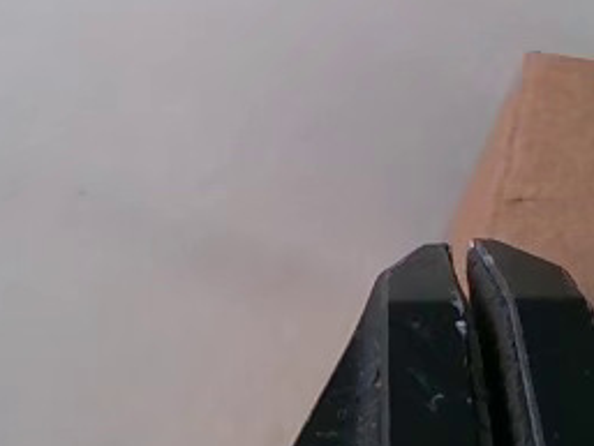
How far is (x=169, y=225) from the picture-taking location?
0.608 feet

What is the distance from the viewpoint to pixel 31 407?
15.4 centimetres

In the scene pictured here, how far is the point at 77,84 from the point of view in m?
0.20

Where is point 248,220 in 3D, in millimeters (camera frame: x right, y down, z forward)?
(-10, -1, 190)

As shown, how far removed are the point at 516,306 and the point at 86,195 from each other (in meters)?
0.13

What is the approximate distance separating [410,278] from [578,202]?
3.9cm

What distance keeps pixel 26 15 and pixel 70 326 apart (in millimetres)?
87

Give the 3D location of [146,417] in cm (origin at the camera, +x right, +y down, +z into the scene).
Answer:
(-2.5, 3.3, 15.7)

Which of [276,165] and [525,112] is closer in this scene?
[525,112]

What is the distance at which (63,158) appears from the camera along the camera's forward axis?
19.1 centimetres

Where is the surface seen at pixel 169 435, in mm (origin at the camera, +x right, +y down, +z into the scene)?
(-21, 35, 155)

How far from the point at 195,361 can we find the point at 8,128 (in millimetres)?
66

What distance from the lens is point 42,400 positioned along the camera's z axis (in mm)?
156

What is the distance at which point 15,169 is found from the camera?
0.610 feet

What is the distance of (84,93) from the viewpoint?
0.20 meters

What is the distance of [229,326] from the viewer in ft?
0.56

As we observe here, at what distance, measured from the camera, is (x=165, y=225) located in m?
0.18

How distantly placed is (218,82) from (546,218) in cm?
12.1

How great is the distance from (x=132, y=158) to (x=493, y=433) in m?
0.14

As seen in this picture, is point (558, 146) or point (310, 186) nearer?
point (558, 146)
